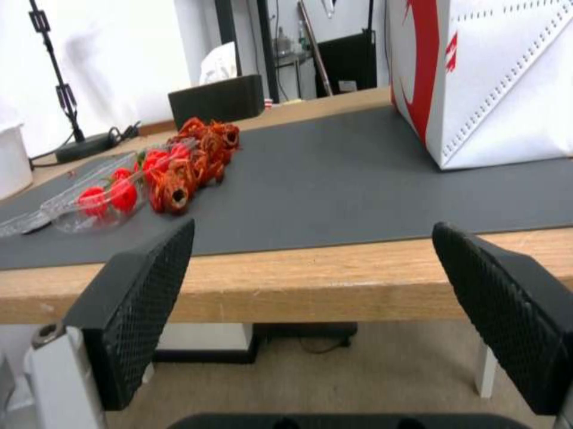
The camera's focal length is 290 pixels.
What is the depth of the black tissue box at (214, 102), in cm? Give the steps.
Actual size ≈ 24.4 cm
Edges: (172, 111), (262, 93)
Apparent size = √((262 - 172)² + (111 - 93)²) = 92 px
Distance from the camera = focal length · actual size / apparent size = 290 · 24.4 / 92 = 76.9 cm
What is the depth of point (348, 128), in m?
0.457
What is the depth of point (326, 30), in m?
2.603
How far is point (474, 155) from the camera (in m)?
0.245
